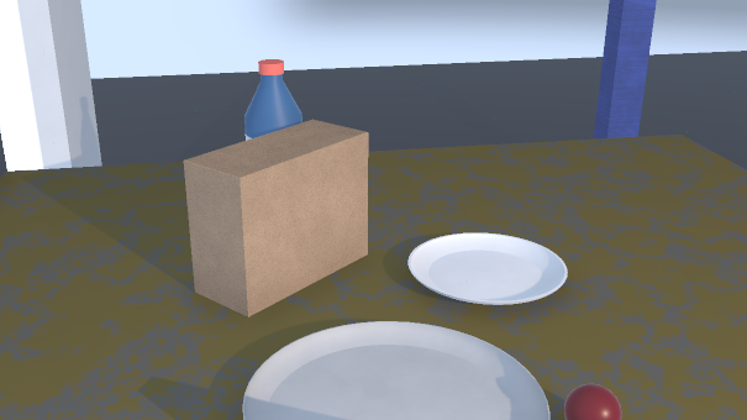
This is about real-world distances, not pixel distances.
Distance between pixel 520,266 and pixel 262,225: 30.5 cm
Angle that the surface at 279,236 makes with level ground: 90 degrees
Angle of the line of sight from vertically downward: 68 degrees
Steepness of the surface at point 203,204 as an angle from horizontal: 90 degrees
